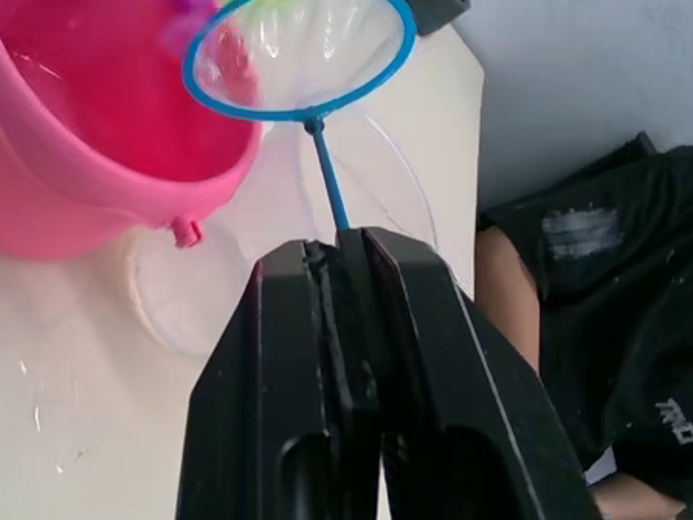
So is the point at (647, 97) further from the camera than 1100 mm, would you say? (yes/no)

No

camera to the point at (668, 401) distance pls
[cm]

86.8

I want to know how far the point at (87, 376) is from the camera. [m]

0.232

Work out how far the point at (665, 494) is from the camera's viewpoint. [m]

0.891

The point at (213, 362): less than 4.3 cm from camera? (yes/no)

No

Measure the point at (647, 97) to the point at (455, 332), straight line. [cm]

89.7

